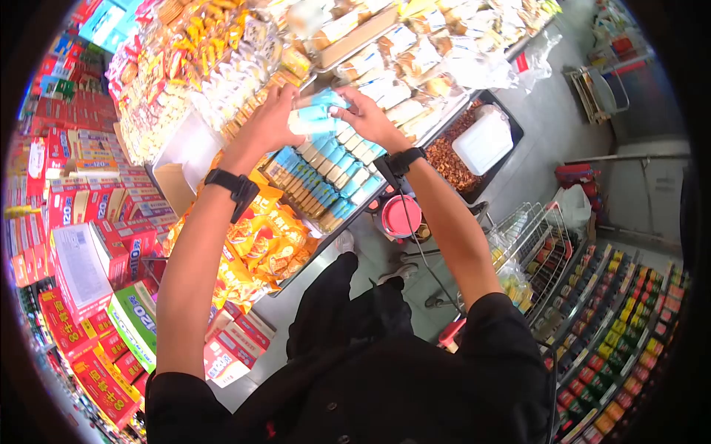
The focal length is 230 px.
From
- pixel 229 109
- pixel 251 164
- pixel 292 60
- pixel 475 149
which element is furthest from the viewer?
pixel 475 149

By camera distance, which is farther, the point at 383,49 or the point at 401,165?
the point at 383,49

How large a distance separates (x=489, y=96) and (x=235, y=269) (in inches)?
52.54

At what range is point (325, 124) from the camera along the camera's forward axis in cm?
35.9

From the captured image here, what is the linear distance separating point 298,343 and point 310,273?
1.03 meters

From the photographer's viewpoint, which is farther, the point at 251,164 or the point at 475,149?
the point at 475,149

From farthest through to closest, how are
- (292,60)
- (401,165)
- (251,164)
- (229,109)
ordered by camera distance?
(229,109) > (292,60) > (401,165) > (251,164)

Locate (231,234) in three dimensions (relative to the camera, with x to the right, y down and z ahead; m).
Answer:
(-0.218, 0.026, 0.376)

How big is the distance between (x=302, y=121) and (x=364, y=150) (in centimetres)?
23.1

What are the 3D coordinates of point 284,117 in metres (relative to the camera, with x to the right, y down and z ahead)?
(-0.100, -0.154, 0.309)

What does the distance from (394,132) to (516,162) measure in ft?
5.97

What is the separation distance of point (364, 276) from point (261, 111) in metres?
1.33

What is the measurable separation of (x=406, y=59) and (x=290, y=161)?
42.4 centimetres

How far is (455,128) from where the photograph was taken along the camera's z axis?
0.99 meters

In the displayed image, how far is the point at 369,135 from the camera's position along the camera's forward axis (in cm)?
36.3

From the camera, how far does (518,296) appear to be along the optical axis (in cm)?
72.8

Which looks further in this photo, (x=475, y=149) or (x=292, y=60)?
(x=475, y=149)

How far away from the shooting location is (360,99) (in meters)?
0.35

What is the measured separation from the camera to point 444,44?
49.5cm

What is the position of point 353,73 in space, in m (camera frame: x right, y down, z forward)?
(0.005, -0.358, 0.477)

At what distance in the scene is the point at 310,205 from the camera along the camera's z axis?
0.57m

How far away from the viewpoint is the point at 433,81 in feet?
1.63

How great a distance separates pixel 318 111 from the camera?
349mm
